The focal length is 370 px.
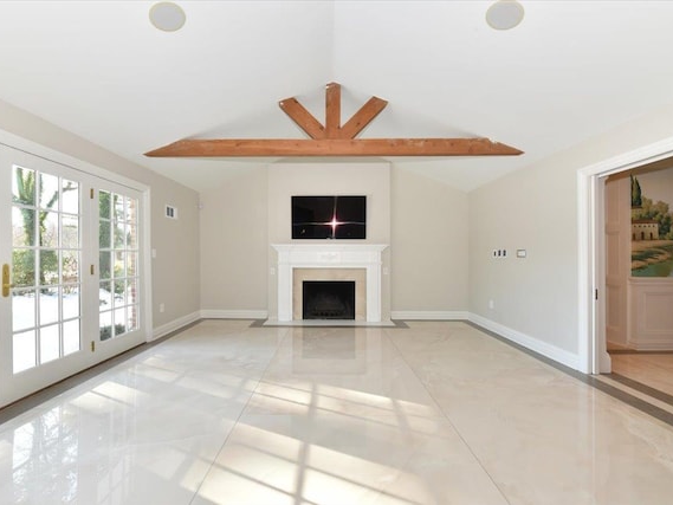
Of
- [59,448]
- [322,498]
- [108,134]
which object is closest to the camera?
[322,498]

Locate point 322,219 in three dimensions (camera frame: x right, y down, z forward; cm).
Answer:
(-26, -59, 657)

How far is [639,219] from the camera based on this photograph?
497 centimetres

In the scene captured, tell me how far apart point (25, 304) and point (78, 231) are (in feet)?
3.09

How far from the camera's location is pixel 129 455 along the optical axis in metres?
2.15

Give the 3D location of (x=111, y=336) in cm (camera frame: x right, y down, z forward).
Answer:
(-262, 98, 423)

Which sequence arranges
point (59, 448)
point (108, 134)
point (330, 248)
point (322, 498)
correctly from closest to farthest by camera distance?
point (322, 498) < point (59, 448) < point (108, 134) < point (330, 248)

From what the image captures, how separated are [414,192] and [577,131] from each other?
10.9 ft

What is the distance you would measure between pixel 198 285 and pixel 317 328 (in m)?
2.48

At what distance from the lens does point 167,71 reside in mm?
3235

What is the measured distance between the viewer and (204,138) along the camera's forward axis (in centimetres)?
476

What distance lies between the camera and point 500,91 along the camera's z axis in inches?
141

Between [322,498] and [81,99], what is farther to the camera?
[81,99]

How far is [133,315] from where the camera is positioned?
4740 mm

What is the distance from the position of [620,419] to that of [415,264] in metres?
4.33

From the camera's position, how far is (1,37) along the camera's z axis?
237 cm

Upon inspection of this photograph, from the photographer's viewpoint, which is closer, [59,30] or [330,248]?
[59,30]

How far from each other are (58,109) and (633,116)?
4.96 m

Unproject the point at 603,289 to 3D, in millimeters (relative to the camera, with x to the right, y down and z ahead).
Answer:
(2729, 375, 3849)

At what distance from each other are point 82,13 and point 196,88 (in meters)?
1.25

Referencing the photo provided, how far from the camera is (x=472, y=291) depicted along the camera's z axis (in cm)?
674

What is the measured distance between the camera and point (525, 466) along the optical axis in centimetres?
211

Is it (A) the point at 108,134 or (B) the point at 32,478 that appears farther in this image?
(A) the point at 108,134
